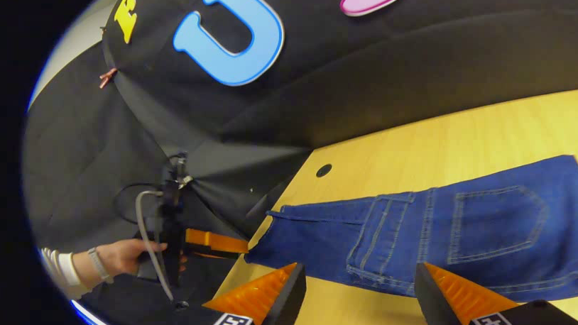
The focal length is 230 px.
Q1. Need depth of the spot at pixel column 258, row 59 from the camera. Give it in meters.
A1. Approx. 0.491 meters

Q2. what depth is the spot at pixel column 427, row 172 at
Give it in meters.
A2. Approx. 0.366 meters

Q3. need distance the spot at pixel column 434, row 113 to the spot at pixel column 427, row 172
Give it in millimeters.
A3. Approx. 182 millimeters

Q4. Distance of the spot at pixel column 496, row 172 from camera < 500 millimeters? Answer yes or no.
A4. Yes

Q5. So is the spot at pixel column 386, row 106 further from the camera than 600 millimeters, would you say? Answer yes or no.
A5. No

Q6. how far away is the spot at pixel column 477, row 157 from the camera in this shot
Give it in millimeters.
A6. Approx. 290 millimeters

